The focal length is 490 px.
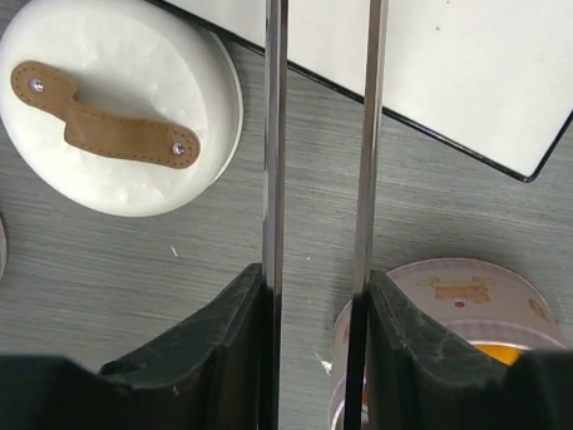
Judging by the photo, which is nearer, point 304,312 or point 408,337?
point 408,337

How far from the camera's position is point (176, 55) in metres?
0.206

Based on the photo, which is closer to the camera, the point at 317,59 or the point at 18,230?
the point at 317,59

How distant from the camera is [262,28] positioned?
0.201 m

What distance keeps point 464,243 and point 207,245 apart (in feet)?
0.461

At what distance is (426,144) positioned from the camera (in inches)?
9.28

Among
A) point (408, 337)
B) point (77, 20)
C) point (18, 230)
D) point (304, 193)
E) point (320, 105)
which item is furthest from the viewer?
point (18, 230)

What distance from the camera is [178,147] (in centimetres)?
22.3

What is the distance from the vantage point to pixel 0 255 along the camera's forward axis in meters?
0.281

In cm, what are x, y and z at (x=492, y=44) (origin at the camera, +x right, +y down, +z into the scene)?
(8.4, -7.0, 19.6)

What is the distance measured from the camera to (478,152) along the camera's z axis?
0.693 feet

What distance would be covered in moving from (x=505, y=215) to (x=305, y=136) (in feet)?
0.368

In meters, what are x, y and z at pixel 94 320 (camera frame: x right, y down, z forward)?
(-0.119, 0.065, 0.312)

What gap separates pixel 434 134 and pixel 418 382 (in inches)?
6.59

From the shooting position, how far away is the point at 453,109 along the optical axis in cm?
20.7

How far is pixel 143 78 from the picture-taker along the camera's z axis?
0.689 ft

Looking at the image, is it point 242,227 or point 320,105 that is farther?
point 242,227

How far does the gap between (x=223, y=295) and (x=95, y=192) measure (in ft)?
0.478

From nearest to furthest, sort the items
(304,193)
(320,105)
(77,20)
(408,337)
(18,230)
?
(408,337)
(77,20)
(320,105)
(304,193)
(18,230)

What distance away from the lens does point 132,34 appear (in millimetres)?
203

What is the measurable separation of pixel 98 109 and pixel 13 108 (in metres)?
0.049

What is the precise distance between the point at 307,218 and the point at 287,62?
8.7cm

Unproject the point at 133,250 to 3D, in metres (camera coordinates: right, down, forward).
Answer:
(-0.086, 0.020, 0.284)
